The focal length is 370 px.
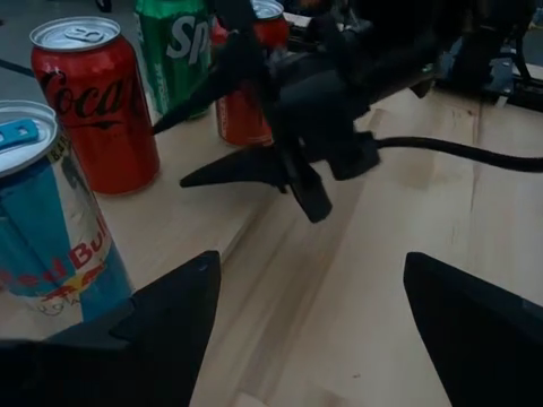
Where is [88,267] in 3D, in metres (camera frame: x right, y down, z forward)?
(-0.086, 0.030, 0.175)

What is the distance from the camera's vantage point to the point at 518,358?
6.1cm

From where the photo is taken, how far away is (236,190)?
12.55 inches

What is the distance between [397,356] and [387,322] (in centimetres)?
2.7

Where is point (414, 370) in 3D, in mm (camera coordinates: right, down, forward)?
(104, 121, 259)

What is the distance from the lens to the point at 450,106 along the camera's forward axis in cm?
53.3

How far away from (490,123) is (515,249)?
0.776 ft

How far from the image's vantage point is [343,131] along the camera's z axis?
0.205 meters

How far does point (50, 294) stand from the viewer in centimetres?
16.9

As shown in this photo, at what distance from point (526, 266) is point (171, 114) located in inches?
13.24

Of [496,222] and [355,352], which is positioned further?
[496,222]

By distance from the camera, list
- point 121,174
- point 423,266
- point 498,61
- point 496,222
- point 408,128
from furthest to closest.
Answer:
point 498,61 → point 408,128 → point 496,222 → point 121,174 → point 423,266

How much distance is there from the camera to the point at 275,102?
0.251 m

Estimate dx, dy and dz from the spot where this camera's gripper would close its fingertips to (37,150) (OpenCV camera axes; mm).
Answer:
(-99, -40, 27)

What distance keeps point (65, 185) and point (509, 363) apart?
157 mm

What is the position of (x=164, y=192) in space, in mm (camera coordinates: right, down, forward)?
(-90, -9, 313)

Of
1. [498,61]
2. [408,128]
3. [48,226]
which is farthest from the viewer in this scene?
[498,61]

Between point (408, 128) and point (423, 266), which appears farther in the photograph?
point (408, 128)

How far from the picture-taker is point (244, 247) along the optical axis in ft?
1.089

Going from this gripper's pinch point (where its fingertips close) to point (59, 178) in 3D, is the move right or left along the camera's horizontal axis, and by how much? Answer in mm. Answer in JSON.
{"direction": "left", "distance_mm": 97}

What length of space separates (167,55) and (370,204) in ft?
0.797

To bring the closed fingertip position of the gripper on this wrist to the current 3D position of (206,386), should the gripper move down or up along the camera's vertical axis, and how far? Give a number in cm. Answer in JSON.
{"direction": "down", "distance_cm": 10.3}

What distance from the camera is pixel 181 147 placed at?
358 millimetres

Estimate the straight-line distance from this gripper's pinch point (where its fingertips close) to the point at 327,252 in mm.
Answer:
227

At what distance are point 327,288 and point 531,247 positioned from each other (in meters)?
0.213

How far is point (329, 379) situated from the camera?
0.252 m

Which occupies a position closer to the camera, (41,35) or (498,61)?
(41,35)
